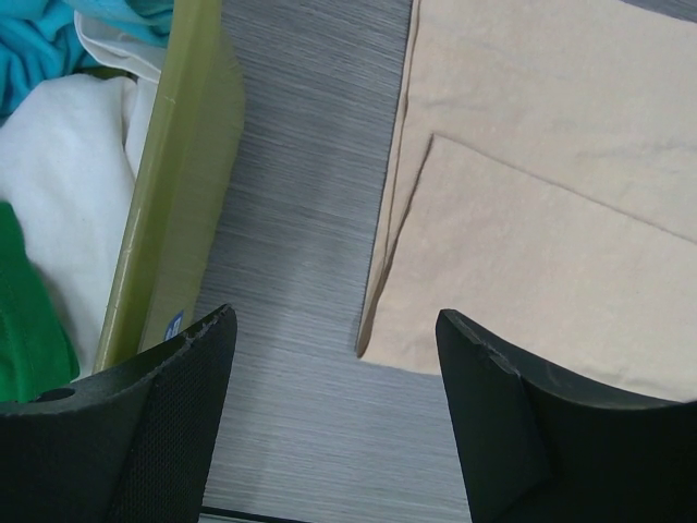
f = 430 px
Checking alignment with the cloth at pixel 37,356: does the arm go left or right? left
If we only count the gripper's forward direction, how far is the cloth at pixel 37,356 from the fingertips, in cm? 0.6 centimeters
